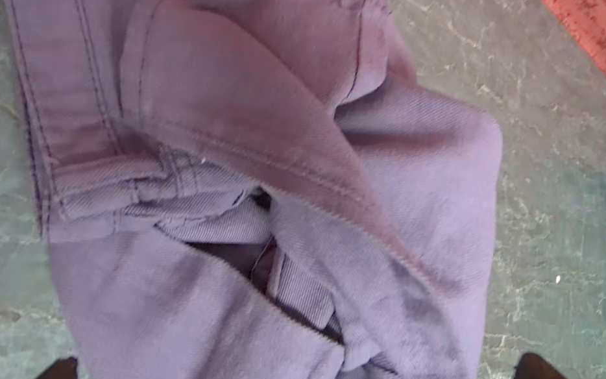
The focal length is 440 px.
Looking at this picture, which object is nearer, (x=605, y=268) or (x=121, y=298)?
(x=121, y=298)

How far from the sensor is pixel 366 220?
0.570 ft

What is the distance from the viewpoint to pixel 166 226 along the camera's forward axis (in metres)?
0.233

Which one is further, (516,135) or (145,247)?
(516,135)

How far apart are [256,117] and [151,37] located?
68 mm

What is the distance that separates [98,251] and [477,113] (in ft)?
0.662

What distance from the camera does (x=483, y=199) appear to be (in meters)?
0.225

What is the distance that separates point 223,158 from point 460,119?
12.0cm

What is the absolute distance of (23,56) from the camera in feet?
0.662

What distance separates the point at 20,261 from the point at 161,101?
0.336ft

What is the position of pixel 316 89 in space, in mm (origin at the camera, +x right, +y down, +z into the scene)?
(6, -43, 197)

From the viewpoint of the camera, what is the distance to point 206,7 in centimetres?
23.7

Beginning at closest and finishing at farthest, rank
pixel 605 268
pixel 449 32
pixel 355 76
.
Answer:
pixel 355 76
pixel 449 32
pixel 605 268

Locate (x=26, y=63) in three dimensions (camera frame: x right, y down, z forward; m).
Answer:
(-0.133, -0.057, 0.202)

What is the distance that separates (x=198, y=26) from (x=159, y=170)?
0.226 ft

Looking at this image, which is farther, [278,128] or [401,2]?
[401,2]

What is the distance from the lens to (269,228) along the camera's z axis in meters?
0.257

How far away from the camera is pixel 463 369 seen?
195 millimetres

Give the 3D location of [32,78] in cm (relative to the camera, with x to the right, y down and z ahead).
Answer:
(-12.9, -5.0, 20.2)

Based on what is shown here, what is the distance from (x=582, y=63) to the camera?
538 mm

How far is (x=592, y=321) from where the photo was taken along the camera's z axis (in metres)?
0.483

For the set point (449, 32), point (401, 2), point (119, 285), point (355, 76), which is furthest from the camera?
point (449, 32)

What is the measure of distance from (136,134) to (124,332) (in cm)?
9.3
